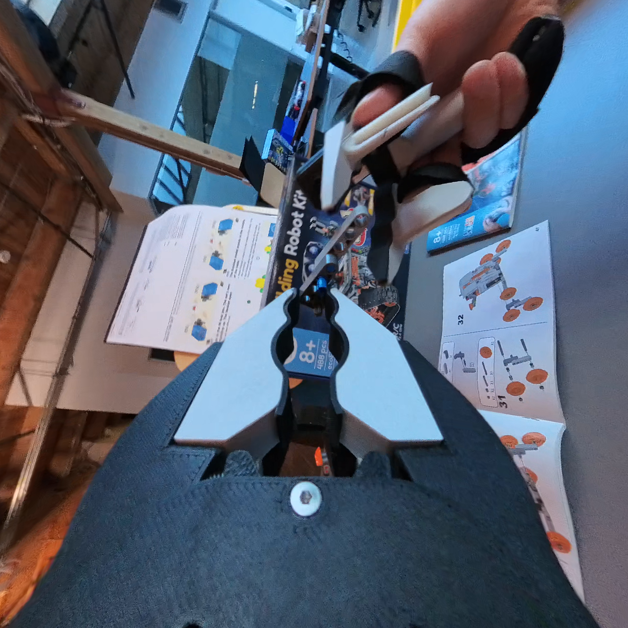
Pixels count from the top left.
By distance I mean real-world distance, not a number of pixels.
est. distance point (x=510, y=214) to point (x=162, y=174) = 5001 millimeters
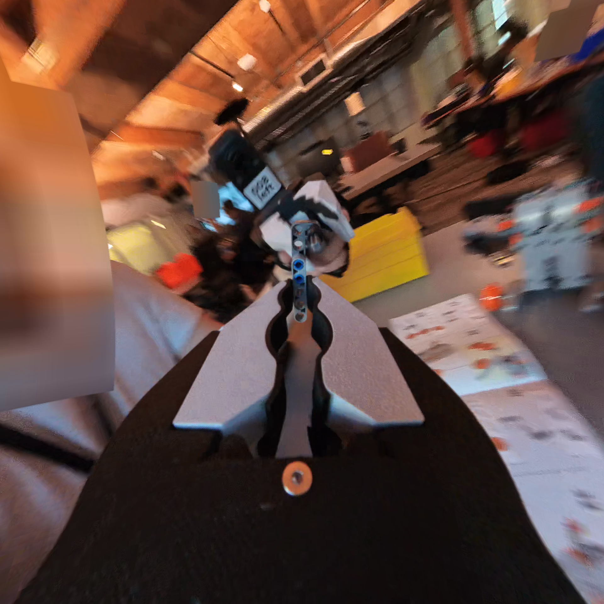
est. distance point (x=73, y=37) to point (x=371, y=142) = 2940 millimeters
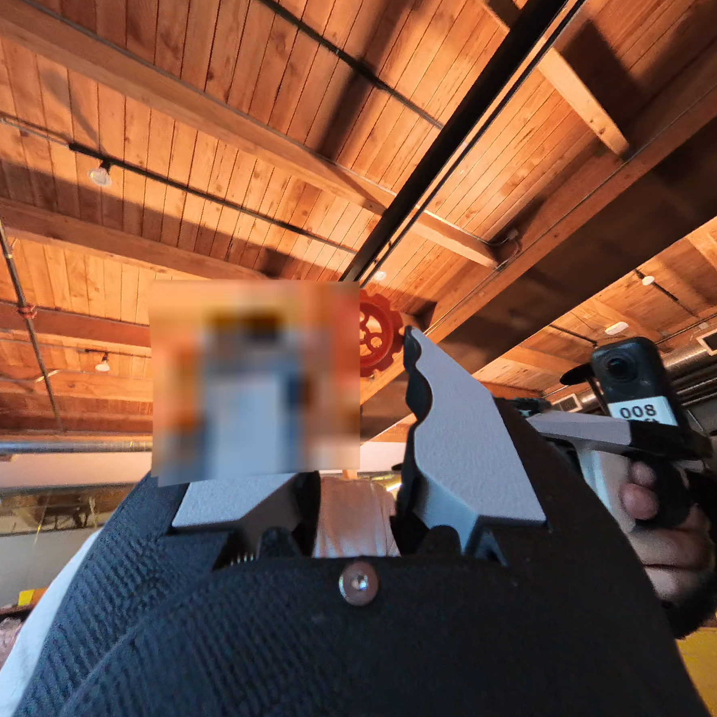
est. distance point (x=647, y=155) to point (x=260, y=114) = 2835 millimeters
